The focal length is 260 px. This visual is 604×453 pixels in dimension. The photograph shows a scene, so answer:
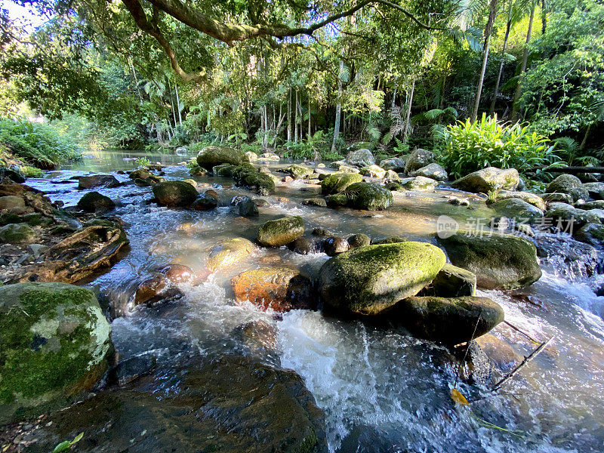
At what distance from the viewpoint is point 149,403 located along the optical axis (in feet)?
5.70

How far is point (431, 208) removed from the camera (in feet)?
24.4

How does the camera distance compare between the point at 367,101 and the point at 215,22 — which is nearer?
the point at 215,22

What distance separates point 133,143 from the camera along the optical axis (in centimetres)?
3447

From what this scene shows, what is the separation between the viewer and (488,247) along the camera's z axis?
3.99 metres

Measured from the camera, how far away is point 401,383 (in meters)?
2.35

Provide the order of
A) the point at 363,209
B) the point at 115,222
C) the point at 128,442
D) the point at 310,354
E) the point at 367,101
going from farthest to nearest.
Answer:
1. the point at 367,101
2. the point at 363,209
3. the point at 115,222
4. the point at 310,354
5. the point at 128,442

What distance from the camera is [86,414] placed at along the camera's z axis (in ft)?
5.15

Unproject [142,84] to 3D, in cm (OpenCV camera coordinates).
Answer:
(-1923, -1714, 3105)

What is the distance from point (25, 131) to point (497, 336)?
19.5m

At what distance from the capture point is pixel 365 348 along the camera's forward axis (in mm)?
2719

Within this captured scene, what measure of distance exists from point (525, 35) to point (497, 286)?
25.5 metres

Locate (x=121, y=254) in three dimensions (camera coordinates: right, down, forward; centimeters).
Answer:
(-300, 46, 428)

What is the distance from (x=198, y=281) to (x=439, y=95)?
2386 centimetres

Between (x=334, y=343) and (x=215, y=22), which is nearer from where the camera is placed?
(x=334, y=343)

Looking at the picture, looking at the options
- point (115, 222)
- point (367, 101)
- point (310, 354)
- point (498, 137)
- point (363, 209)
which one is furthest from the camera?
point (367, 101)

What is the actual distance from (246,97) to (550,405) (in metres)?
10.6

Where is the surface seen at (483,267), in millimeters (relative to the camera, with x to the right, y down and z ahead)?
(2717, 616, 3857)

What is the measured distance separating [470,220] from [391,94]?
69.7ft

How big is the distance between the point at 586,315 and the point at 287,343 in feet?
12.9

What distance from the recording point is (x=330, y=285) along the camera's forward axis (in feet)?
10.6

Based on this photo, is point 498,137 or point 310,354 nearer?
point 310,354

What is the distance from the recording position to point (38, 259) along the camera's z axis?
3.50 meters
